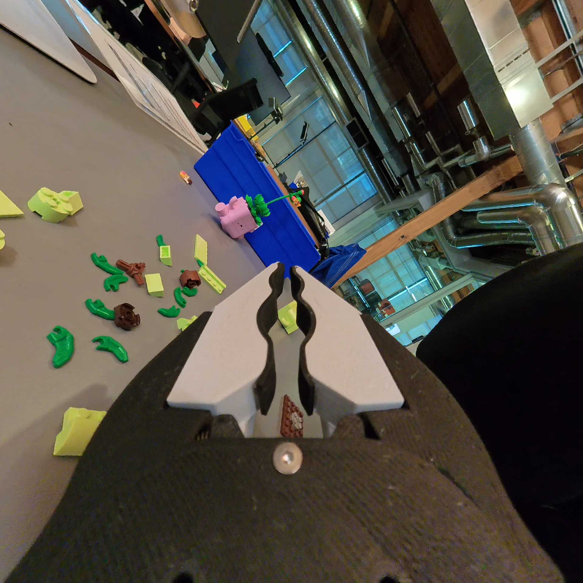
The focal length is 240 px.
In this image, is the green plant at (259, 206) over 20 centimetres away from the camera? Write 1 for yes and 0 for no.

1

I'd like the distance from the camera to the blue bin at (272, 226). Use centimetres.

around 46.4 centimetres

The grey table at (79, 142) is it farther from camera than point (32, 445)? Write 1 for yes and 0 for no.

1

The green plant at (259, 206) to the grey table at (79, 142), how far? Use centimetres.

around 21.9 centimetres

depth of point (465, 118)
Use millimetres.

around 2436 millimetres

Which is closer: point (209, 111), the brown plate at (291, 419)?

the brown plate at (291, 419)

